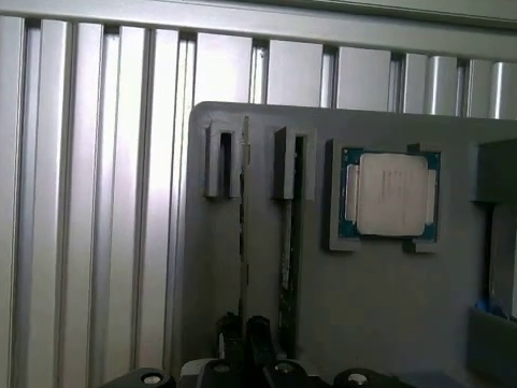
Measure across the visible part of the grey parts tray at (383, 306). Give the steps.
Physical span ~ 16.5 cm
Opposite edges: (185, 234), (484, 253)
Apparent span = sqrt((484 - 185)**2 + (253 - 234)**2) = 300 px
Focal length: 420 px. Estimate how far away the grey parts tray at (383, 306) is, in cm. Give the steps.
Distance = focal length * physical span / apparent span = 420 * 16.5 / 300 = 23.1 cm
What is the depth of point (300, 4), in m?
0.23
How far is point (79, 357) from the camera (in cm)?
22.2
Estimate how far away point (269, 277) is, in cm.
21.9
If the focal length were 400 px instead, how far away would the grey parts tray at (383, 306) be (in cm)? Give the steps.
Distance = focal length * physical span / apparent span = 400 * 16.5 / 300 = 22.0 cm
